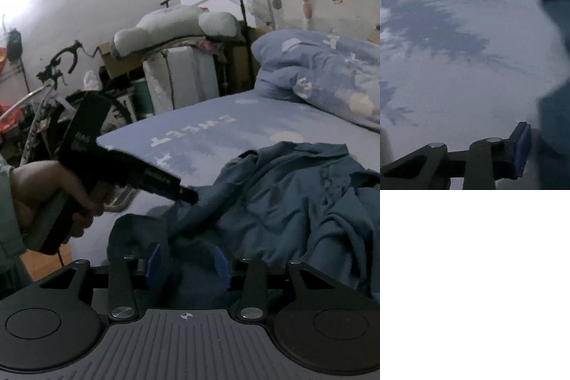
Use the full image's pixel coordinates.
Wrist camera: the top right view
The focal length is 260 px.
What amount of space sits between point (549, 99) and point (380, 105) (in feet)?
0.370

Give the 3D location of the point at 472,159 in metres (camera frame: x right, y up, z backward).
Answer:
(-0.002, -0.023, -0.094)

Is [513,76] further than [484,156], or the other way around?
[513,76]

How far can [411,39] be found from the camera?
0.665ft

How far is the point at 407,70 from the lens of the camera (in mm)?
186

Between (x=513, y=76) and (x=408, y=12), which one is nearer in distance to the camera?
(x=513, y=76)

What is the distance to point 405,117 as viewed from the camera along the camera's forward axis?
166 mm

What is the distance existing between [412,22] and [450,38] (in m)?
0.038

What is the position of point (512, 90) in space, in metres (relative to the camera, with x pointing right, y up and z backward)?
(0.026, 0.003, -0.182)

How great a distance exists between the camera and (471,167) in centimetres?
8.9

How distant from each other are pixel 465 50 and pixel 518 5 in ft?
0.252

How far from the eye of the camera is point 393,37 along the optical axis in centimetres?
20.2

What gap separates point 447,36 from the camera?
0.207m

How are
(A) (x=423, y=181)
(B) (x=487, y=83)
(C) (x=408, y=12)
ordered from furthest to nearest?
(C) (x=408, y=12), (B) (x=487, y=83), (A) (x=423, y=181)

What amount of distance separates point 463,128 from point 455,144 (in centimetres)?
1.2

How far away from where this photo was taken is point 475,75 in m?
0.187

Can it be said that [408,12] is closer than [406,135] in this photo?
No

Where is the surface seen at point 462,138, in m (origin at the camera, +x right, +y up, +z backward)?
(-0.008, -0.026, -0.161)

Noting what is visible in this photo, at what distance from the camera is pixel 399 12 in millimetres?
219

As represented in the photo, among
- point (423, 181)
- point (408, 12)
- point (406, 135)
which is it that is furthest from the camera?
point (408, 12)

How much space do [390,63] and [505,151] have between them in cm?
12.0

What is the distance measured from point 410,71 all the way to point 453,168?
0.101m

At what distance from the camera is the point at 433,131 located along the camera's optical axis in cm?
16.2
